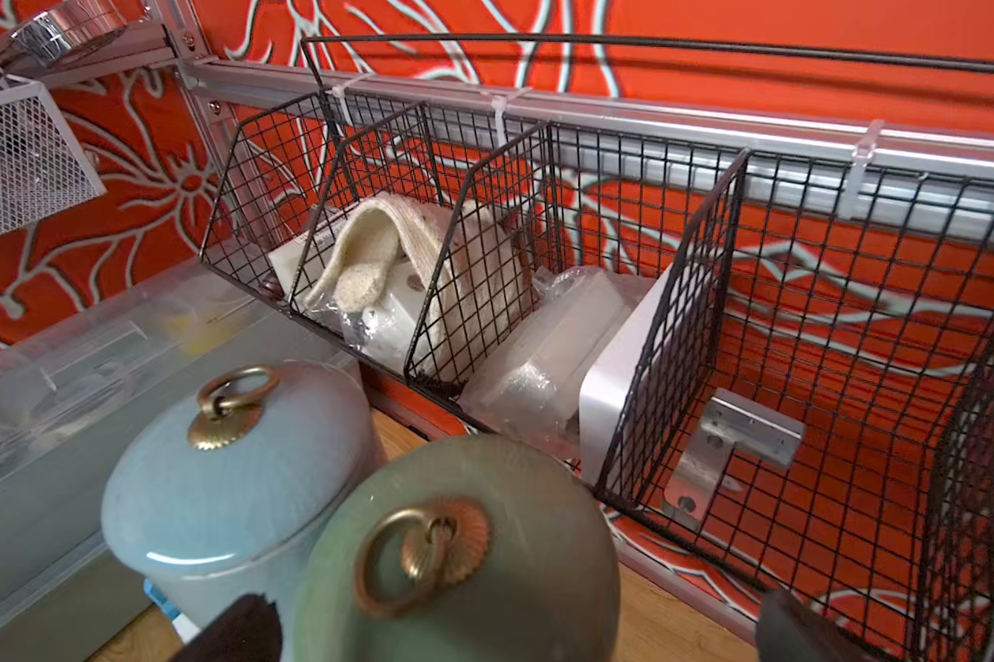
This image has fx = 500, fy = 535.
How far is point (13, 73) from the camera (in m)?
0.421
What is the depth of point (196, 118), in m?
0.594
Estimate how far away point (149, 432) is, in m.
0.164
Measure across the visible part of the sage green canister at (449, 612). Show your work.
Physical span ~ 7.4 cm
Edge pixels: (303, 581), (612, 647)
Span in pixels = sqrt((612 - 303)**2 + (647 - 581)**2) = 316 px
